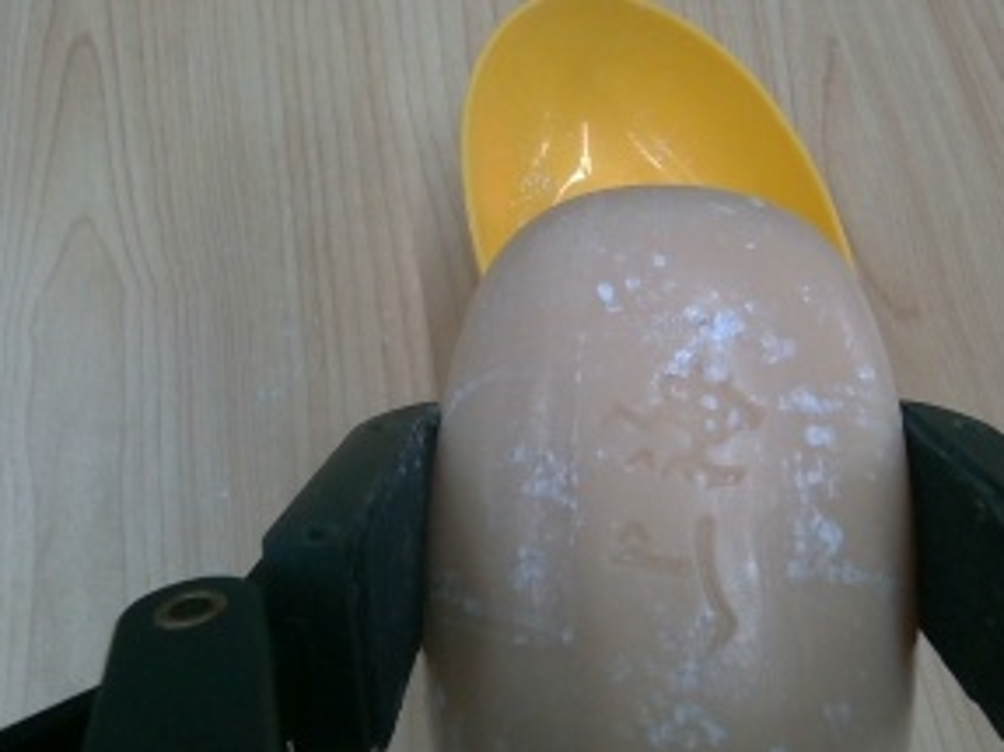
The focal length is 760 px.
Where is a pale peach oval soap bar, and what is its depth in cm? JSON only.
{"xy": [669, 620], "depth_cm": 6.8}
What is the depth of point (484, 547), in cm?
7.5
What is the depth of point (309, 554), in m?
0.065
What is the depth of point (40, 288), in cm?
19.6
